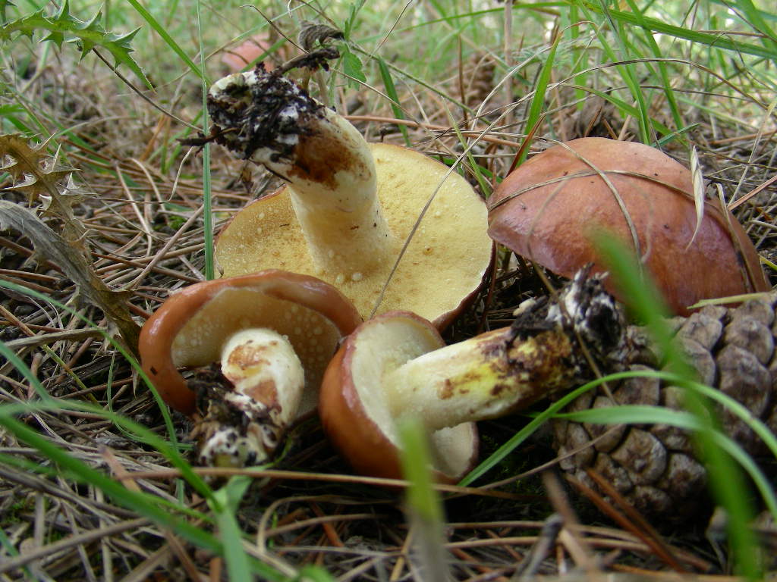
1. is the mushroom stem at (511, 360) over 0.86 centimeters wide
Yes
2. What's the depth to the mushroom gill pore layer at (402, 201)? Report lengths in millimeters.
273
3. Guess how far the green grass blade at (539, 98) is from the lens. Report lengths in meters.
0.262
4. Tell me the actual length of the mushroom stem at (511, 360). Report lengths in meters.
0.064
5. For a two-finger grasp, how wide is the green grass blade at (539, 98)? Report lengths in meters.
0.004
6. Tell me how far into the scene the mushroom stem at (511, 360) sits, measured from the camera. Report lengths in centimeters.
20.1
